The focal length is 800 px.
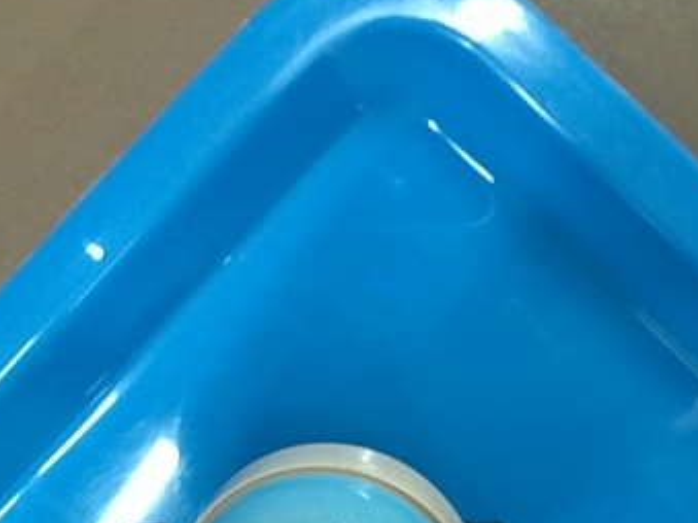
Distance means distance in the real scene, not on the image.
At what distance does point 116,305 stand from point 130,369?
0.083 ft

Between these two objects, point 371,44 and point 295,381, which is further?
point 295,381

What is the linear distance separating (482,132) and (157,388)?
0.303 ft

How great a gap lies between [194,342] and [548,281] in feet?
0.265

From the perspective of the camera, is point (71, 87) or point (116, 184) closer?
point (116, 184)

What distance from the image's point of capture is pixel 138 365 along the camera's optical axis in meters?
0.182

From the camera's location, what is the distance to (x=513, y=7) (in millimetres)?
148

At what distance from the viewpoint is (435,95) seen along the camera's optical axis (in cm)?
16.6

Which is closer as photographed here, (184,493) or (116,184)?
(116,184)

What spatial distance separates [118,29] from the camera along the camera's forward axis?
186 millimetres

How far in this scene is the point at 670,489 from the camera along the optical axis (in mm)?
174

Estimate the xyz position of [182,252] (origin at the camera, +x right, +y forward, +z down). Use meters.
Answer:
(-0.034, 0.166, -0.002)

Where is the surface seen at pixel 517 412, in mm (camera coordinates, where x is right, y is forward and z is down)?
(38, 177, 34)

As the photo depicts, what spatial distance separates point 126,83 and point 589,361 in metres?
0.123

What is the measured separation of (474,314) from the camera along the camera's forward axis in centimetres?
17.7

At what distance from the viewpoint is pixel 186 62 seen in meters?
0.185

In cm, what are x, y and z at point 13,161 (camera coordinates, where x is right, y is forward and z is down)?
(-7.9, 18.8, -2.3)

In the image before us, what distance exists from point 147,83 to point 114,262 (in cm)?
5.3

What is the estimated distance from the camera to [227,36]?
0.604 ft

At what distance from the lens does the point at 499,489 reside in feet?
0.583
